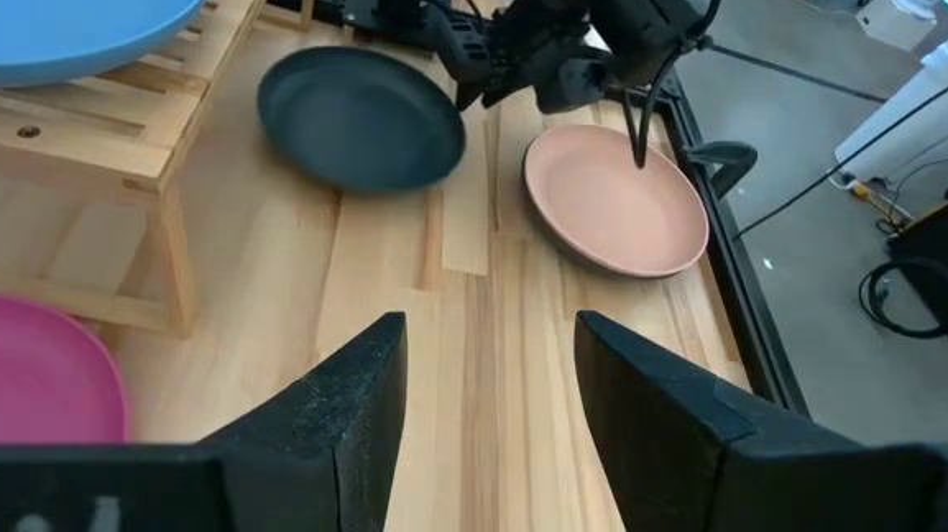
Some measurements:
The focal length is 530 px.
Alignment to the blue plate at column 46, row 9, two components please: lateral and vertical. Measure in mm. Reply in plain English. Approximately 208 millimeters left and 71 millimeters up.
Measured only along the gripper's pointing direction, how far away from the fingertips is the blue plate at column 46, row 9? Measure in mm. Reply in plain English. Approx. 187 millimeters.
